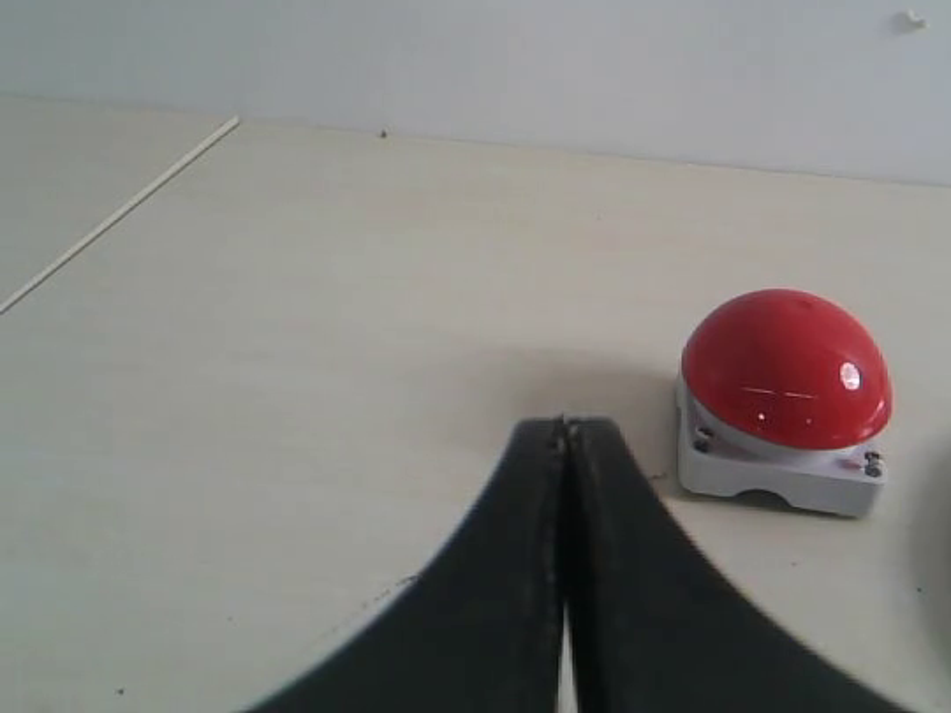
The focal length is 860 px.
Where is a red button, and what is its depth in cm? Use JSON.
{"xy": [786, 368], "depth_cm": 36.0}
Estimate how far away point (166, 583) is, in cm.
33.8
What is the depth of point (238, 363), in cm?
45.9
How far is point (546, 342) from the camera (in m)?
0.489
